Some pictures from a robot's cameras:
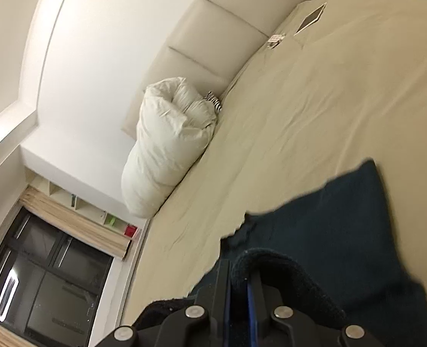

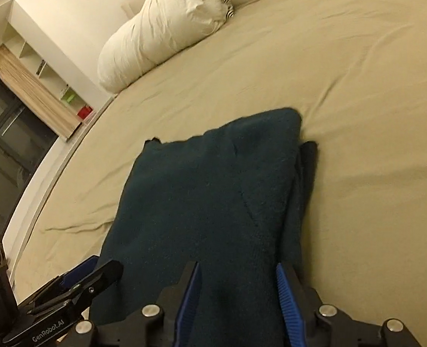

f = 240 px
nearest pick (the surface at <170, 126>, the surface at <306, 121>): The surface at <306, 121>
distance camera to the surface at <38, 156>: 239.8 centimeters
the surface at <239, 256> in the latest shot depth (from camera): 14.6 centimeters
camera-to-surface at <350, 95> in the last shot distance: 21.9 centimeters
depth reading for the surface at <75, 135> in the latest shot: 243.4 centimeters
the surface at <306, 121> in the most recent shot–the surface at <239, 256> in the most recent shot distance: 16.2 centimeters
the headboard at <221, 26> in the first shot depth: 138.2 centimeters
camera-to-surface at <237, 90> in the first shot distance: 128.3 centimeters
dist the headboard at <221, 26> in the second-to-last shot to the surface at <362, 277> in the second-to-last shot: 165.2 centimeters
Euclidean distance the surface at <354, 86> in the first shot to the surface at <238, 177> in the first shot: 35.6 centimeters
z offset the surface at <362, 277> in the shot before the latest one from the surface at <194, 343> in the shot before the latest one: 9.9 centimeters
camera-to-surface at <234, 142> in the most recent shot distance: 23.0 centimeters
